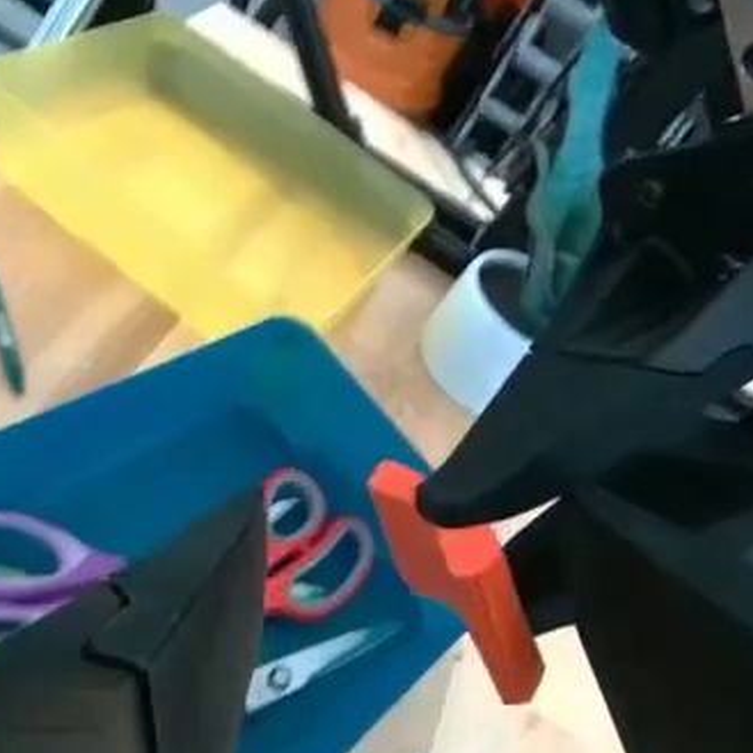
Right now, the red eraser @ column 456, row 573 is 1.1 centimeters from the gripper tips.
